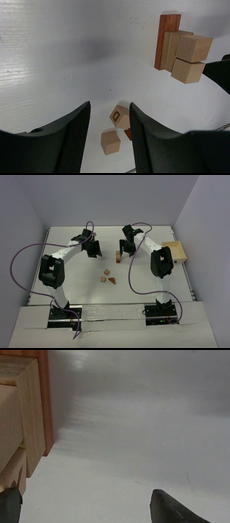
Camera-to-surface at (163,479) range? [cm]
Answer: 21.6
Along the camera's viewing axis, how much farther is the surface at (70,465) than the surface at (224,398)? [cm]
Answer: 4.2
The surface at (109,420) or the surface at (42,482): which one is nearer the camera?
Answer: surface at (109,420)
Estimate the distance between the camera and the surface at (134,435). [cm]
Answer: 20.0
What's the range from the camera to the surface at (166,368)? [cm]
Answer: 17.4
How far apart, point to point, are the surface at (166,368) and the surface at (109,420)? [cm]
Answer: 4.7
